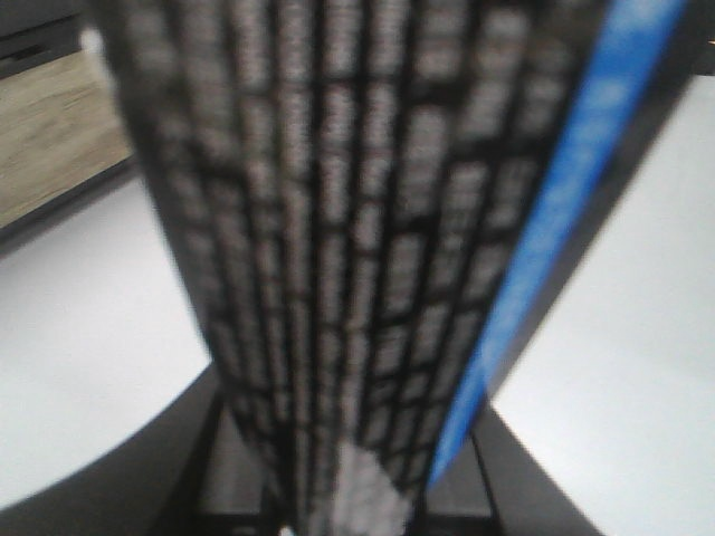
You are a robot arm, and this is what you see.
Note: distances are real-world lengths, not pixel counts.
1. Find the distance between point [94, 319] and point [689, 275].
Approx. 166.7 centimeters.
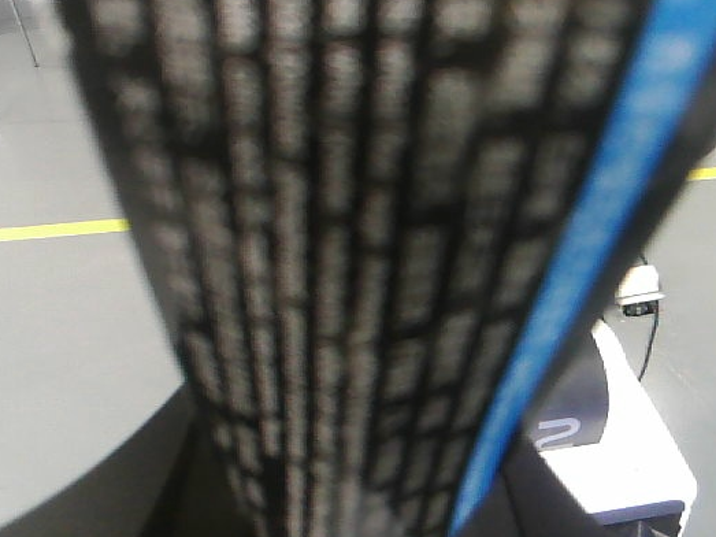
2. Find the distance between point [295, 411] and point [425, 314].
Approx. 1.7 centimeters.
